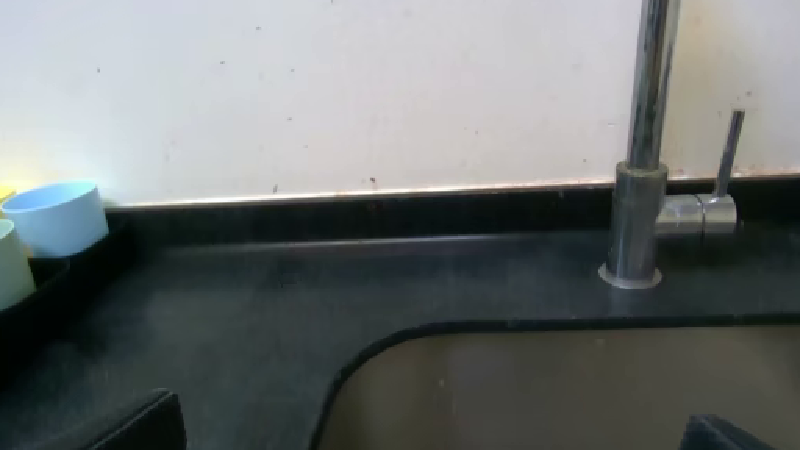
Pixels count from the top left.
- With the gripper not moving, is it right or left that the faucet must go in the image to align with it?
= left
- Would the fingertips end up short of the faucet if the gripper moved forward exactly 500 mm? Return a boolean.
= false
